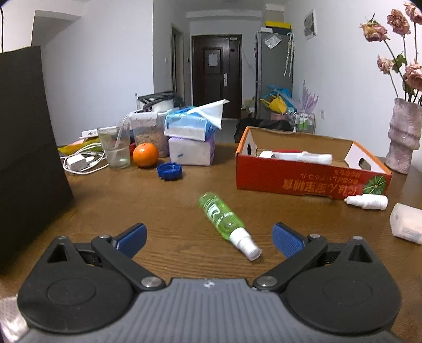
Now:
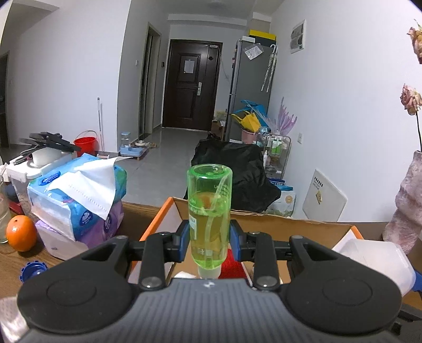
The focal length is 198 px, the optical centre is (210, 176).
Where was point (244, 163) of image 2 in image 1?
hidden
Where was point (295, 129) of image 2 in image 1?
[318, 107]
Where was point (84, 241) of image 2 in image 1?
[207, 142]
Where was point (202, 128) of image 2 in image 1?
[232, 116]
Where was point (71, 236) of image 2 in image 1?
[203, 137]
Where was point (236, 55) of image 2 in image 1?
[257, 45]
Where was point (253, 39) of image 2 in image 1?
[270, 30]
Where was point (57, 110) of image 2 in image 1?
[95, 109]
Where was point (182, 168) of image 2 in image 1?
hidden
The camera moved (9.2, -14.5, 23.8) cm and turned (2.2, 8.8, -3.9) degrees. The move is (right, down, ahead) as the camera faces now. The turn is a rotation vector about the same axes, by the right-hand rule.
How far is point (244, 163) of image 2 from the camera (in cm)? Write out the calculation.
In image 1: hidden, so can't triangulate
Estimated depth ≈ 134.4 cm
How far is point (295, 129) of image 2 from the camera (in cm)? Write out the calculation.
In image 1: (318, 107)
Lens distortion: too large to triangulate
Estimated depth ≈ 168.7 cm
